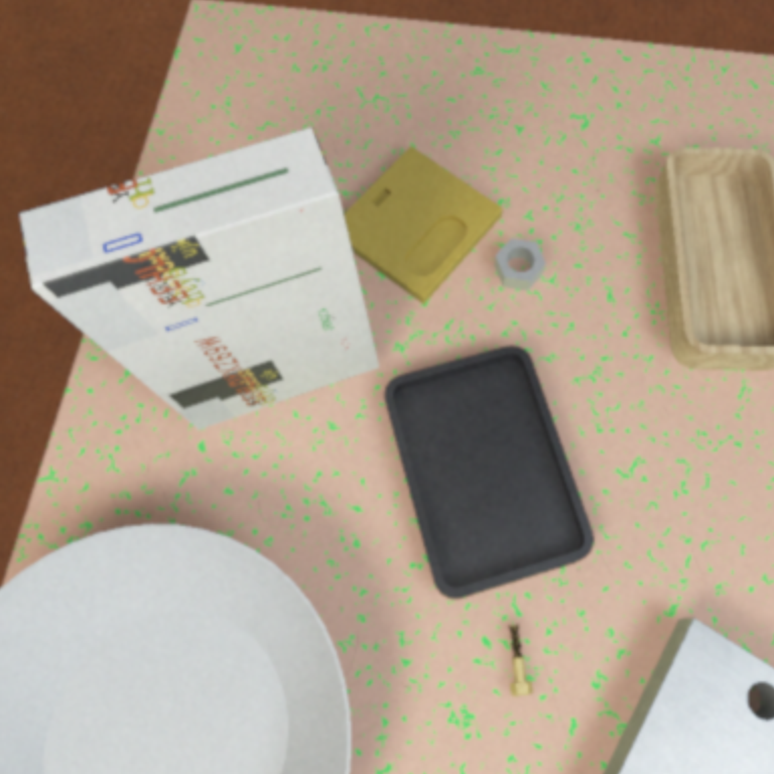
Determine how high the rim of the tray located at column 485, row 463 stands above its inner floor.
1.1 centimetres
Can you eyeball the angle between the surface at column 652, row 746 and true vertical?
90°
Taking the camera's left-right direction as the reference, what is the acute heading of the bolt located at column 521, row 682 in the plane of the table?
86°
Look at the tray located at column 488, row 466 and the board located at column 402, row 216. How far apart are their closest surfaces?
4.3 centimetres
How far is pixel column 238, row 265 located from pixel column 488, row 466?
18.6 centimetres
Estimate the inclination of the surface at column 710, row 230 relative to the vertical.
90°
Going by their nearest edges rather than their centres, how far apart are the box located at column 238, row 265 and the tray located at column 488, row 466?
1.4 centimetres
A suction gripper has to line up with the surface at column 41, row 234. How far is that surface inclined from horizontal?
0°
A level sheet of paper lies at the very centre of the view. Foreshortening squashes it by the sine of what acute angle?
72°
